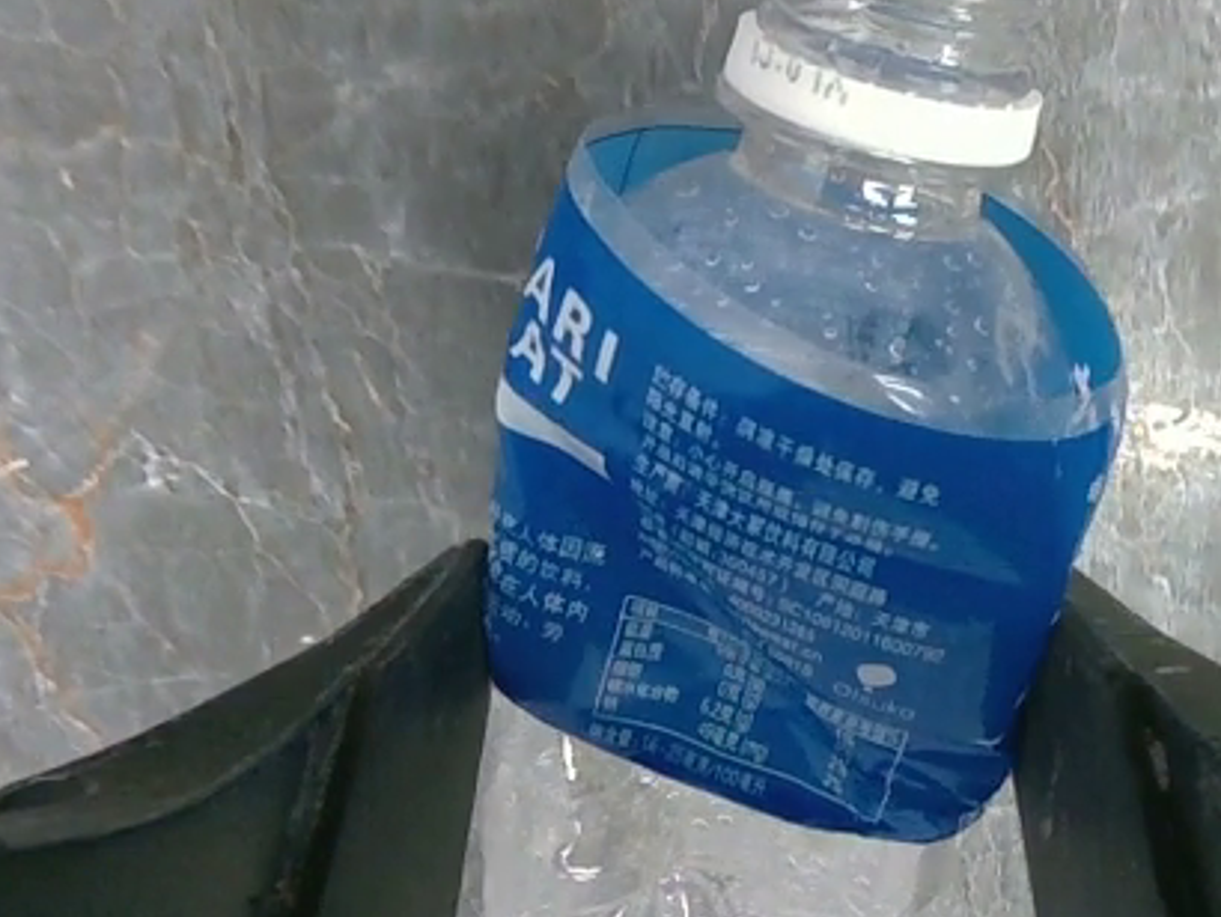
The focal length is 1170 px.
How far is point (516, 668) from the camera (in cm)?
13.1
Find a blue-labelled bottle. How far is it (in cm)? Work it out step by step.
Position in the image: (814, 391)
Opposite edges: (541, 248), (1114, 441)
Apparent span = sqrt((1114 - 541)^2 + (441 - 248)^2) = 605 px
True span ≈ 5.6 cm
Depth = focal length * true span / apparent span = 1170 * 5.6 / 605 = 10.8 cm
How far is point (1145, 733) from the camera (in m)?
0.093
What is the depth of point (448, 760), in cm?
11.7
